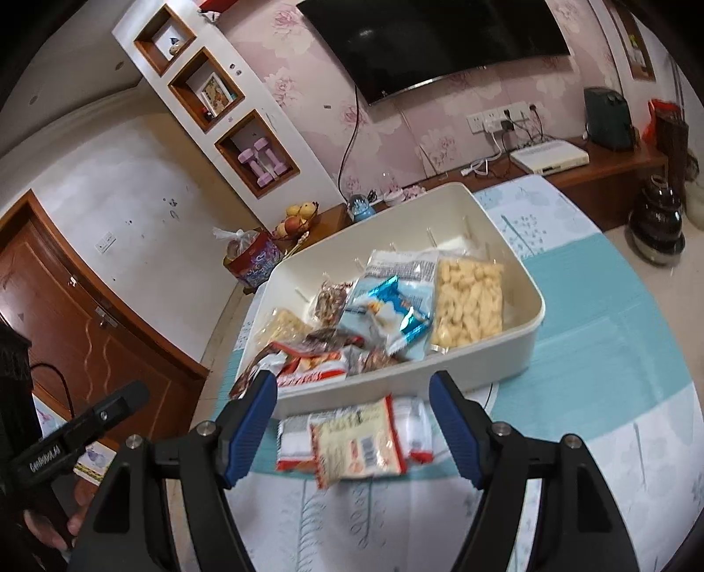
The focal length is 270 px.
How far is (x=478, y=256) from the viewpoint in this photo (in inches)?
12.70

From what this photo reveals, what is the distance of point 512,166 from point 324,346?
117.8 cm

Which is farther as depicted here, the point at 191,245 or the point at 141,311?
the point at 191,245

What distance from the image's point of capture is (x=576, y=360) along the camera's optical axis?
0.603 ft

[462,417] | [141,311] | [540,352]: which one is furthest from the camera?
[141,311]

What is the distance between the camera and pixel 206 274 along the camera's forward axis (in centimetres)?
215.6

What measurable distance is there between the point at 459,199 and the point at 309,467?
36.7cm

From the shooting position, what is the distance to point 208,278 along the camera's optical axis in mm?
2166

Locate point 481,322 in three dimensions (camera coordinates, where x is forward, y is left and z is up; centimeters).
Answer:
(19.9, -10.3, -1.5)

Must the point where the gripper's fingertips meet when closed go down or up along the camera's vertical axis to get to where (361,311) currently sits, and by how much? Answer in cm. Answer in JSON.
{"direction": "up", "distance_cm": 2.6}

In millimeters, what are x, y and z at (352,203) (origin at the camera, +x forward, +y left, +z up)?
(1153, 0, 445)

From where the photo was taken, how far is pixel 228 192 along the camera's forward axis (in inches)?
101.42

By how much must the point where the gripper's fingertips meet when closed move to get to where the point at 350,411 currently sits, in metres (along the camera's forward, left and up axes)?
(0.105, 0.003, -0.063)

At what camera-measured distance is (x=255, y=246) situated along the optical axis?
40.45 inches

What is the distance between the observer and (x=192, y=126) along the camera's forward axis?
94.5 cm

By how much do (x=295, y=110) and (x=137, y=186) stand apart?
1.60m

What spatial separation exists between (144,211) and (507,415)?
245.3cm

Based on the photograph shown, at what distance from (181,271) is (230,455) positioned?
91.32 inches

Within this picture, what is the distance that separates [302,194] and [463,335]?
124.6 centimetres

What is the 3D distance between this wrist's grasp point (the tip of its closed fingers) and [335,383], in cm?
9.2

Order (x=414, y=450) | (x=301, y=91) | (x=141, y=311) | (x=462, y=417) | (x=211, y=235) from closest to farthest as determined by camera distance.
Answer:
(x=462, y=417) → (x=414, y=450) → (x=301, y=91) → (x=141, y=311) → (x=211, y=235)

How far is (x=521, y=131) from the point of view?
3.029 feet

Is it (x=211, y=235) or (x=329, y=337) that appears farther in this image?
(x=211, y=235)

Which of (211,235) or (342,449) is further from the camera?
(211,235)

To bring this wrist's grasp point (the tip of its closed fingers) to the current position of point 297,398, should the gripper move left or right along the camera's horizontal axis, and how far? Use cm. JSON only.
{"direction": "left", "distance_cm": 5.3}

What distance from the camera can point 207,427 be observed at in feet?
0.25

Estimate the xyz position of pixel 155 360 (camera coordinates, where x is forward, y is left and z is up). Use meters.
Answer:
(1.615, 1.496, -0.433)
